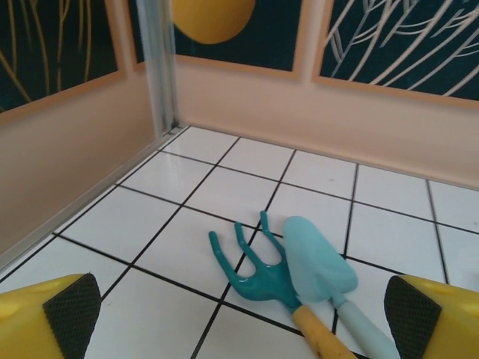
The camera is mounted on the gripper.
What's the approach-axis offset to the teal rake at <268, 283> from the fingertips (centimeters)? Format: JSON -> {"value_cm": 13.5}
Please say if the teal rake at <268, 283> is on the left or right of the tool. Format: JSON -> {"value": "right"}
